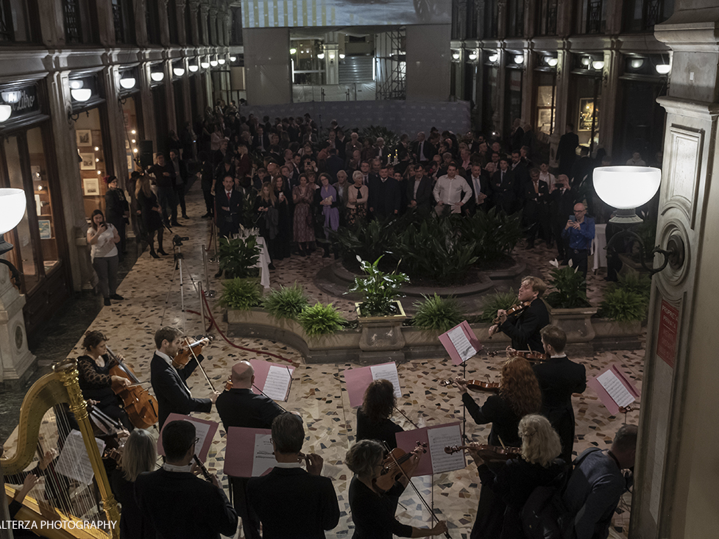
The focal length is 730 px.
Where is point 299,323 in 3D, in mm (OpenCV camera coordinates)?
(-783, 704, 9501)

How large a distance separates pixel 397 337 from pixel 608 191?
4754mm

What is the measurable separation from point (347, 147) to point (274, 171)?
516 centimetres

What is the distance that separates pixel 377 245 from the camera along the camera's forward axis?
11.6 meters

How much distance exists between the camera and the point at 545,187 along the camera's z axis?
42.1 feet

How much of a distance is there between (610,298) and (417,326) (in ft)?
8.65

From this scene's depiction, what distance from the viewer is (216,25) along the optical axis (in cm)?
3770

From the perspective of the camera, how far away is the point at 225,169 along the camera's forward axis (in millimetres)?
15412

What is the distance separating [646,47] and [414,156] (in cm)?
561

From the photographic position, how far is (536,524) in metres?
4.43

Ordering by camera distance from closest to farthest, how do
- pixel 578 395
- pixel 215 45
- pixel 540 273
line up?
pixel 578 395 < pixel 540 273 < pixel 215 45

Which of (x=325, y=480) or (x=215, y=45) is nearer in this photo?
(x=325, y=480)

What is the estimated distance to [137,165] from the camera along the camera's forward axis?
17.7 m

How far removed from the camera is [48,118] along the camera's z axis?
1090 cm

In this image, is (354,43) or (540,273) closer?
(540,273)

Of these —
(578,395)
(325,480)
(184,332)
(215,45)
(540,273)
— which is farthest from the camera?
(215,45)

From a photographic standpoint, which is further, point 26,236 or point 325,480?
point 26,236

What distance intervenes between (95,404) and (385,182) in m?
7.80

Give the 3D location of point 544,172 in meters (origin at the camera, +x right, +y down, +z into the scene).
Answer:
(3.27, -1.72, 12.89)

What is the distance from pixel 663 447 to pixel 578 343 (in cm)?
487

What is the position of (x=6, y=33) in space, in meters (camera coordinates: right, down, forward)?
(-4.72, -3.16, 9.61)

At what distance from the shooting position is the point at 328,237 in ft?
41.6

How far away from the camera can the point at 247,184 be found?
13841mm
